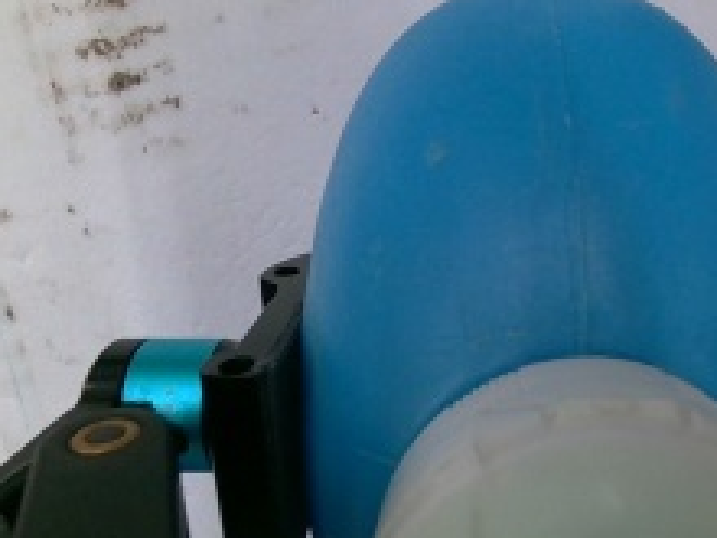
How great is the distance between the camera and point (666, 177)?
7.9 centimetres

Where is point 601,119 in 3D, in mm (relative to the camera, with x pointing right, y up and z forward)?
(29, 18, 81)

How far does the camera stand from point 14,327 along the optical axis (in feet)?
0.832

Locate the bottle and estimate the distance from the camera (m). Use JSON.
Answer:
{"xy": [562, 203], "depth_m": 0.078}

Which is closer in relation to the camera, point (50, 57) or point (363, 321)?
point (363, 321)

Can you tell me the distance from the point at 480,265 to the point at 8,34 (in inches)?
8.26

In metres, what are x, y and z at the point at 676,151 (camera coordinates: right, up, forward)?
(0.038, 0.014, 0.081)

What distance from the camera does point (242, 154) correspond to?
0.232m

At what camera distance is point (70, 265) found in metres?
0.247

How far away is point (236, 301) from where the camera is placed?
24.1cm

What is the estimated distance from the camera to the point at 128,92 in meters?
0.234

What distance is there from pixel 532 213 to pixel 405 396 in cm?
2.5

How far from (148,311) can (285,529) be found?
0.557ft

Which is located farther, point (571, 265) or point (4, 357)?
point (4, 357)

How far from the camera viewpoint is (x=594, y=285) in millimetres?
75

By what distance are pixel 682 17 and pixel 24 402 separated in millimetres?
249

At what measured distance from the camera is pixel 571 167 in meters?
0.079
